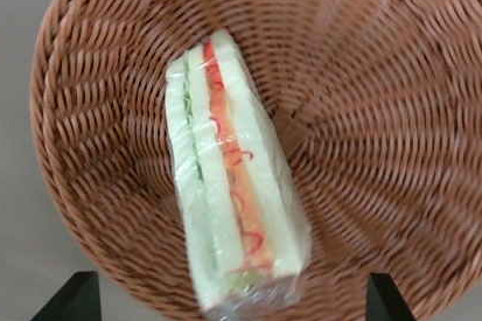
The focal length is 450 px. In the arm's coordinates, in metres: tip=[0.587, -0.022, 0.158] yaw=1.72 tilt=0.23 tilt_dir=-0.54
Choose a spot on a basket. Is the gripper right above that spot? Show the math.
Basket: pixel (396, 82)
Where the gripper would land: (257, 216)
Gap right in the picture ≈ 0.070 m
Gap up in the picture ≈ 0.041 m
Picture right, in the arm's axes = (cos(yaw), sin(yaw)) = (cos(1.72), sin(1.72)) = (-0.149, 0.989)
Picture up, in the arm's axes = (-sin(yaw), cos(yaw)) = (-0.989, -0.149)
Move = gap right * picture right + gap up * picture up = 0.070 * (-0.149, 0.989) + 0.041 * (-0.989, -0.149) = (-0.051, 0.063) m
Goal = tip + move = (0.587, -0.022) + (-0.051, 0.063) = (0.536, 0.041) m
Length of the move = sqrt((-0.051)^2 + 0.063^2) = 0.081 m
Lined up (within 0.02 m)? 0.081 >= 0.02, so no
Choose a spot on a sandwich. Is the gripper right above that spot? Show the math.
Sandwich: pixel (233, 187)
Where the gripper would land: (257, 216)
Gap right in the picture ≈ -0.013 m
Gap up in the picture ≈ 0.008 m
Picture right, in the arm's axes = (cos(yaw), sin(yaw)) = (cos(1.72), sin(1.72)) = (-0.149, 0.989)
Picture up, in the arm's axes = (-sin(yaw), cos(yaw)) = (-0.989, -0.149)
Move = gap right * picture right + gap up * picture up = -0.013 * (-0.149, 0.989) + 0.008 * (-0.989, -0.149) = (-0.006, -0.014) m
Goal = tip + move = (0.587, -0.022) + (-0.006, -0.014) = (0.581, -0.036) m
Length of the move = sqrt((-0.006)^2 + (-0.014)^2) = 0.015 m
Lined up (within 0.02 m)? 0.015 < 0.02, so yes
